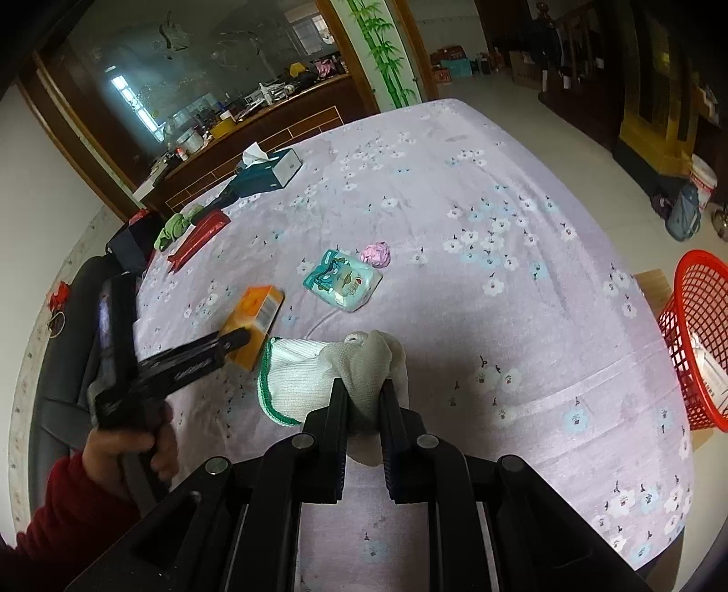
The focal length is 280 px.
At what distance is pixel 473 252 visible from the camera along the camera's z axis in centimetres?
26.8

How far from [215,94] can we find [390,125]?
351.8 centimetres

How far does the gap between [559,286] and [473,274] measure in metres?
0.089

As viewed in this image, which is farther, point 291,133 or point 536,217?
point 291,133

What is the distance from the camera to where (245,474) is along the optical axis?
0.069 metres

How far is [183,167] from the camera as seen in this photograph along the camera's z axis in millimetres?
940

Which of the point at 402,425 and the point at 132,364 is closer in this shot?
the point at 402,425

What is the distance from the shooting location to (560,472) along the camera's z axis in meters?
0.139

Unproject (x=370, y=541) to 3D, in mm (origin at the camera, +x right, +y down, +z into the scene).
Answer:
(9, 175, 164)

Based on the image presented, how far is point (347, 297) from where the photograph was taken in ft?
0.874

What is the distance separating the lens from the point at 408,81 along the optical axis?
867 mm

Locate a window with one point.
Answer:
(120, 87)

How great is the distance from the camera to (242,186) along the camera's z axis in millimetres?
532

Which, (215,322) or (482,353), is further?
(215,322)

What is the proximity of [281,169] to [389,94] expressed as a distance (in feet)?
2.754

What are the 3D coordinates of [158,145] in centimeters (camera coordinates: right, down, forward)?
(-108.5, -91.0, 101.3)

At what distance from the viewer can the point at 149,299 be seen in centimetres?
50.5

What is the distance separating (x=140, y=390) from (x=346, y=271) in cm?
21.4
